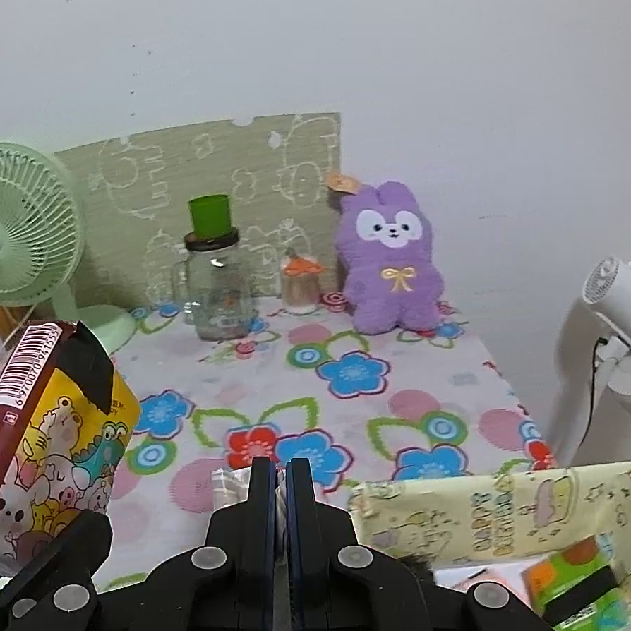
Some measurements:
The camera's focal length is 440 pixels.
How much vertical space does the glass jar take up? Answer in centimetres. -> approximately 12.8 centimetres
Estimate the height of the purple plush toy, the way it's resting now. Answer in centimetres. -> approximately 15.6 centimetres
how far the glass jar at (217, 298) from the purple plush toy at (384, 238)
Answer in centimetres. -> approximately 23.1 centimetres
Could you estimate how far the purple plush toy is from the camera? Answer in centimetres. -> approximately 54.5 centimetres
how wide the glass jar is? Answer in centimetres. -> approximately 8.4 centimetres
